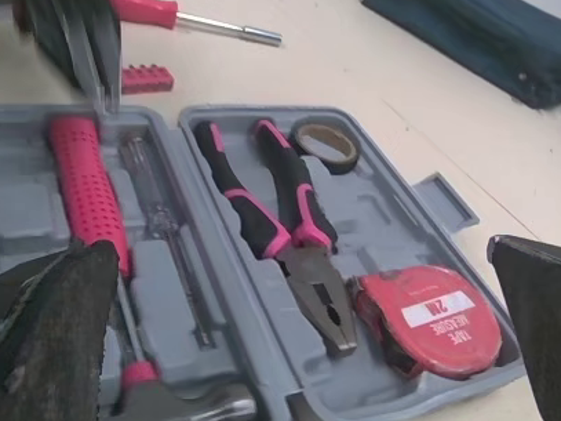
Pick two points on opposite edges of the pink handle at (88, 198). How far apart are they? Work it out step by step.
True size ~ 2.1 cm
Edge pixels: (65, 204), (113, 192)
Apparent size = sqrt((113 - 65)**2 + (204 - 192)**2) = 49 px
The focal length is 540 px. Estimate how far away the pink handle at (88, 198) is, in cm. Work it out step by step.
Distance from the camera = focal length * true size / apparent size = 540 * 2.1 / 49 = 23.1 cm
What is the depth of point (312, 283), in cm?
23.4
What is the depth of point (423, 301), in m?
0.23
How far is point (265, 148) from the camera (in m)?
0.30
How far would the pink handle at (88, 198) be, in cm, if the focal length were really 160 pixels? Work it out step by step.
Distance from the camera = focal length * true size / apparent size = 160 * 2.1 / 49 = 6.9 cm
